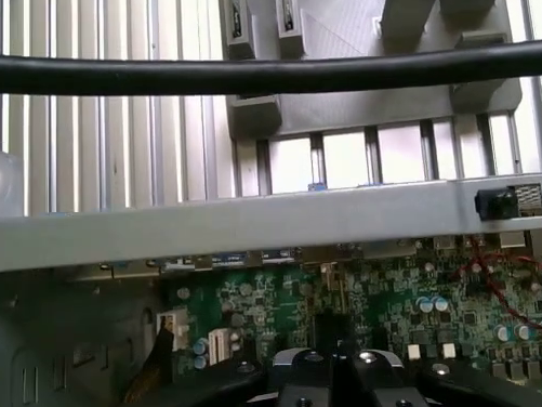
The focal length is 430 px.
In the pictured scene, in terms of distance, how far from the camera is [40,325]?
0.566 ft

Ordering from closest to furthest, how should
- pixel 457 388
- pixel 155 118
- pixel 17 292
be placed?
pixel 457 388, pixel 17 292, pixel 155 118

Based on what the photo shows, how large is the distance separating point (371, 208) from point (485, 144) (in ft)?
0.691

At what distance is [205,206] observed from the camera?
132 millimetres

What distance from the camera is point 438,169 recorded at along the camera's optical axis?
29.4 cm

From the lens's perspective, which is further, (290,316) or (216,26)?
(216,26)

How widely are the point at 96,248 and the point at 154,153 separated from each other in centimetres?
19.3

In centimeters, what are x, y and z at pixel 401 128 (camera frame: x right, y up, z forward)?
(9.4, 5.4, 30.1)

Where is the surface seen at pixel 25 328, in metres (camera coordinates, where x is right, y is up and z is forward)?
(-0.093, -0.047, 0.165)

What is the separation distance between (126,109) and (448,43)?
0.239 m

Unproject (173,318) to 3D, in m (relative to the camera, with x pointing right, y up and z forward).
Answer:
(-0.059, -0.070, 0.260)

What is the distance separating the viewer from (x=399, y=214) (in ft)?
0.408

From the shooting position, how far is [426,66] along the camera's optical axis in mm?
132

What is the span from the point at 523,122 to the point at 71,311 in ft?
0.996

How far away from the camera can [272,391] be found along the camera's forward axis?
0.107 m

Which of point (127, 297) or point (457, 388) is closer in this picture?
point (457, 388)

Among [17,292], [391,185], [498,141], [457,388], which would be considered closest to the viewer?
[457,388]

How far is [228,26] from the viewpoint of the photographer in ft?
0.977

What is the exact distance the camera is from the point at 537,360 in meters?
0.247

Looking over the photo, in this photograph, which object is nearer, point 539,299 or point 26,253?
point 26,253

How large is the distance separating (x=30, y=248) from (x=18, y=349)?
49 mm

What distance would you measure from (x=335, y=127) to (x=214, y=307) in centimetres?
15.0

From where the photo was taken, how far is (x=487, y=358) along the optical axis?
0.824ft
